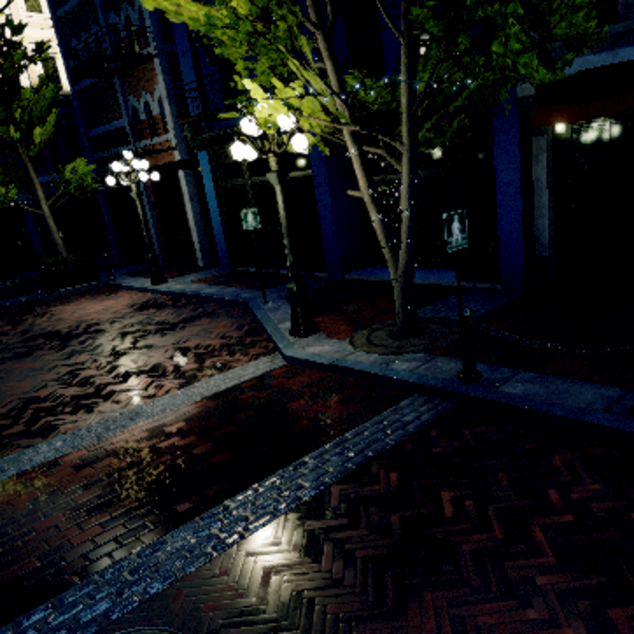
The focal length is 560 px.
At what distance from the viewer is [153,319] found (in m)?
13.1

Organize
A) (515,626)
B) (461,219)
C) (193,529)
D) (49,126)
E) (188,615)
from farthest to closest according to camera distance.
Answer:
(49,126) > (461,219) > (193,529) > (188,615) > (515,626)

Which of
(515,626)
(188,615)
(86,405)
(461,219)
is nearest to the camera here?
(515,626)

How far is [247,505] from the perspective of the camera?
16.1 feet

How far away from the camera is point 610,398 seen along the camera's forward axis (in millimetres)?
5404

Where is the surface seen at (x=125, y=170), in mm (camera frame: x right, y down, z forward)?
(-5192, -3988, 16487)

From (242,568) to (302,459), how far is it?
1547 mm

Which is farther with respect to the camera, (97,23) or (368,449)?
(97,23)

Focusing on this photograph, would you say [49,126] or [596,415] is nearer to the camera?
[596,415]

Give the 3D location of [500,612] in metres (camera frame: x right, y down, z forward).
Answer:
(1.13, 1.82, 3.25)

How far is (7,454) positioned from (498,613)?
5.97 metres

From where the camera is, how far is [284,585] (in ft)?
12.6

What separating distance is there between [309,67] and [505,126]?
13.2ft

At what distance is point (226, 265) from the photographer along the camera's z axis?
17.8m

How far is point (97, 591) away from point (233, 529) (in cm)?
104

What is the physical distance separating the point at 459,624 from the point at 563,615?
2.04ft

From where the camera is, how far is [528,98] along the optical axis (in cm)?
910

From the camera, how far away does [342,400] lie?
22.4 feet

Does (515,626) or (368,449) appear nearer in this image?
(515,626)

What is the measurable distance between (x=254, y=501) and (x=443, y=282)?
773 centimetres

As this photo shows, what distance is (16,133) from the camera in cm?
1690

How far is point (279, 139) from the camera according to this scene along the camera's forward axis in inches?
337

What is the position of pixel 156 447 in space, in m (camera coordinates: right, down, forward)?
(-1.75, 1.47, 6.40)
